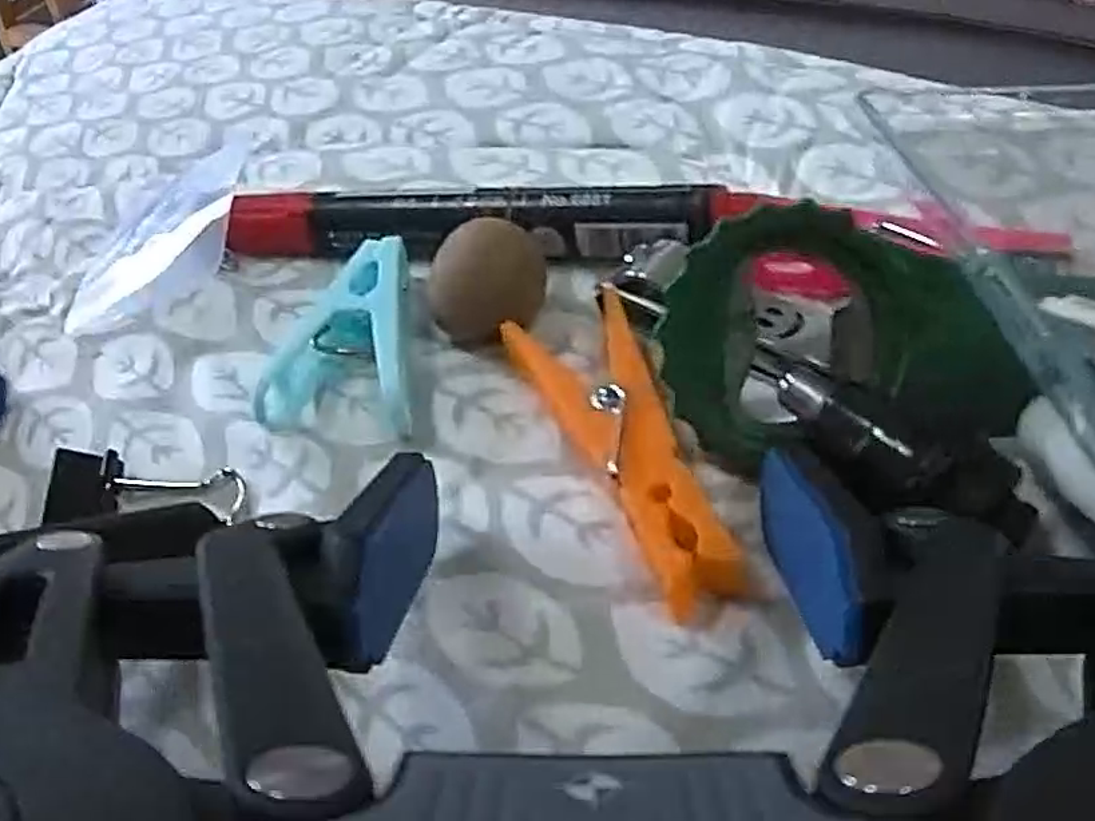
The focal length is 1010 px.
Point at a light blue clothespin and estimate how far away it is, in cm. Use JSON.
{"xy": [341, 359], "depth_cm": 19.9}
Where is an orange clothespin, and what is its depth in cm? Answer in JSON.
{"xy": [635, 455], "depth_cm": 16.3}
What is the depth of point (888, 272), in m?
0.164
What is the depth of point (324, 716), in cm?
6.3
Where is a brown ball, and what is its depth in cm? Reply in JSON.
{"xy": [488, 301], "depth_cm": 19.6}
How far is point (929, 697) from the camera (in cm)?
6.5
